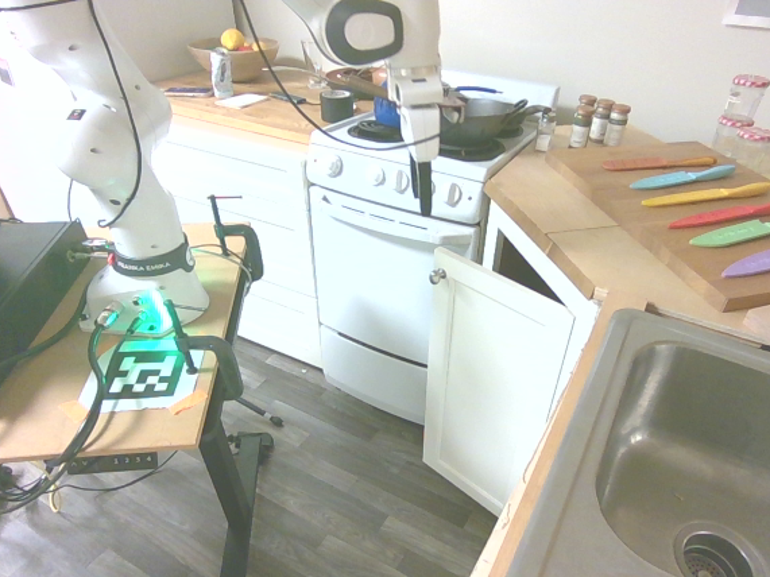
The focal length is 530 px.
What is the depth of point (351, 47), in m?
0.740
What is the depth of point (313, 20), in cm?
81.9
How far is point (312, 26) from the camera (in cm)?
82.4
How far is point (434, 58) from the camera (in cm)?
79.8
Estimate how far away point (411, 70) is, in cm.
79.0
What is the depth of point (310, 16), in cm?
81.9
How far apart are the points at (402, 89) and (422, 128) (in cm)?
6.2
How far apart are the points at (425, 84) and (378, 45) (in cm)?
8.4
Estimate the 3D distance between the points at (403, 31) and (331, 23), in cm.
10.3
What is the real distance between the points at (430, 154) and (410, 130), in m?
0.046
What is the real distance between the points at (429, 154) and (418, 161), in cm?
4.0
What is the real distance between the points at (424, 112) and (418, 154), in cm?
5.9
